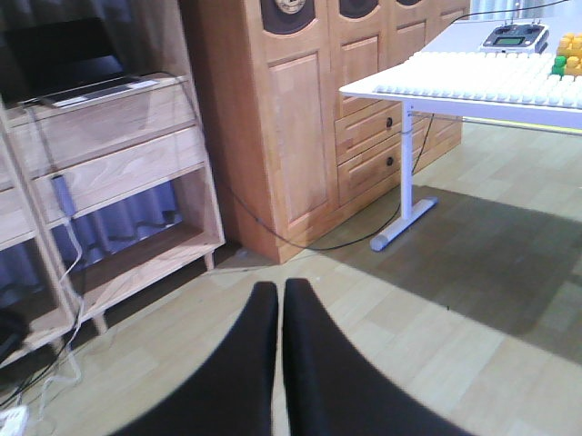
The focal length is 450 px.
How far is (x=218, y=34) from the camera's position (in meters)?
1.49

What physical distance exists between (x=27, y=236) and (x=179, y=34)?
75.7 cm

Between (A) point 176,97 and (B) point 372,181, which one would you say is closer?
(A) point 176,97

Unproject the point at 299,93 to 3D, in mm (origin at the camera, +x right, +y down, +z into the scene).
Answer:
(68, -383, 1622)

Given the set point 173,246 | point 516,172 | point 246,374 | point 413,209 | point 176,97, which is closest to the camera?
point 246,374

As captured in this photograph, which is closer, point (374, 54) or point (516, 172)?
point (374, 54)

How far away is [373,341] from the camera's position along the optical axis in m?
1.37

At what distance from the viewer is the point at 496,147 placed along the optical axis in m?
2.58

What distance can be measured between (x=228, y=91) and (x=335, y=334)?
1.55 meters

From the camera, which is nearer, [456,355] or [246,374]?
[246,374]

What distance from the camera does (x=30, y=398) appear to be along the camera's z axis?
132.6 cm

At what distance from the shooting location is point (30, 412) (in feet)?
4.18

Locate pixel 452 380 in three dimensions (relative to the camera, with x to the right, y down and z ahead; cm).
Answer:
(45.8, 48.5, 121.3)

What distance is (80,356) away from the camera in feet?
4.79

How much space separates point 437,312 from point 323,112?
0.83 meters

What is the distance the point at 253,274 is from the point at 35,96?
0.95 meters

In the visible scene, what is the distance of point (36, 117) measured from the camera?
3.950 feet

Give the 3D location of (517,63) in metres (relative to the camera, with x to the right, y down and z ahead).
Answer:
(0.683, -0.393, 1.306)

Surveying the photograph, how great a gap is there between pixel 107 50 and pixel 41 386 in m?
1.07

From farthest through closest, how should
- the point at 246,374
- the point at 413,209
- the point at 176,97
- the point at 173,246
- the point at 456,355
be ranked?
the point at 413,209 > the point at 173,246 > the point at 176,97 > the point at 456,355 > the point at 246,374

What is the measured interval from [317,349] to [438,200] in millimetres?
2156

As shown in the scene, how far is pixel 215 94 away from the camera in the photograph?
1.63 m

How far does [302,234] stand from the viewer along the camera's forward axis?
184.1 centimetres
